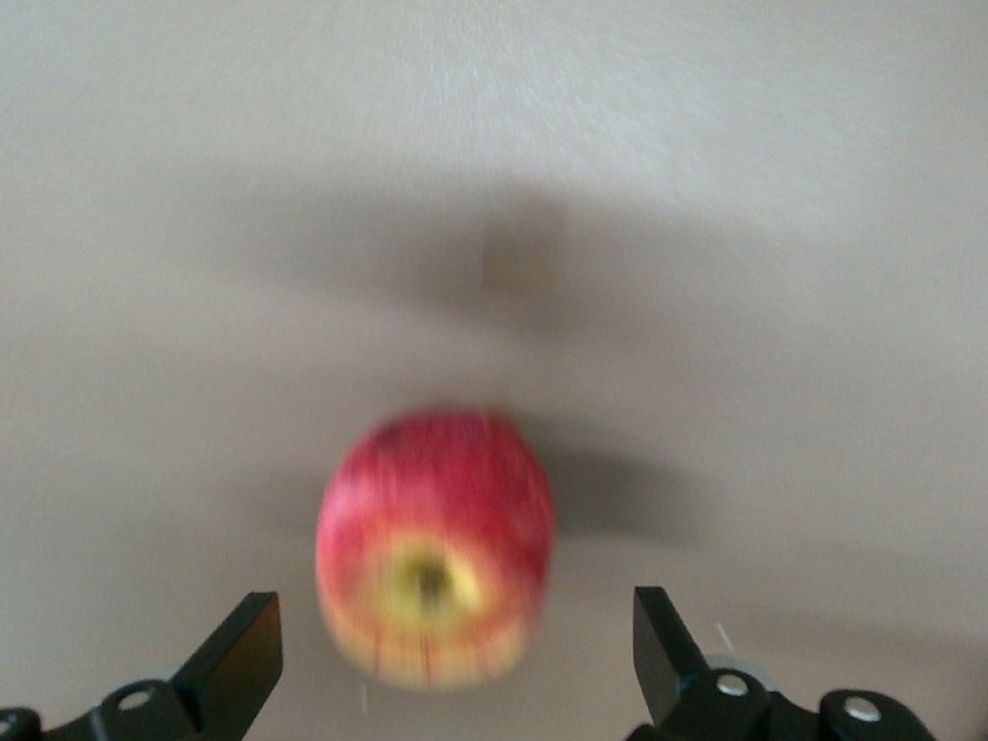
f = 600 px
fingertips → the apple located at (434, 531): 0.026 meters
